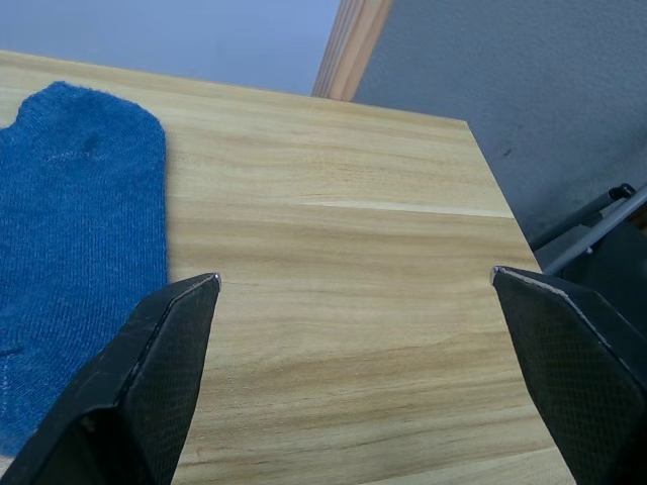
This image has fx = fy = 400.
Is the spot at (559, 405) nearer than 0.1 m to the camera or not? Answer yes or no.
Yes
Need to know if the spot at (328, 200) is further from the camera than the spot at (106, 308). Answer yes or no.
Yes
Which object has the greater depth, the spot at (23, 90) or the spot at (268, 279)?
spot at (23, 90)
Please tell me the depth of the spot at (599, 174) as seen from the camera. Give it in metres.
0.819
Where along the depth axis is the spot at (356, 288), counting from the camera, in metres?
0.196
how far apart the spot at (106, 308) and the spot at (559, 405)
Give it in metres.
0.161
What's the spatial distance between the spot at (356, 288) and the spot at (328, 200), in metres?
0.061
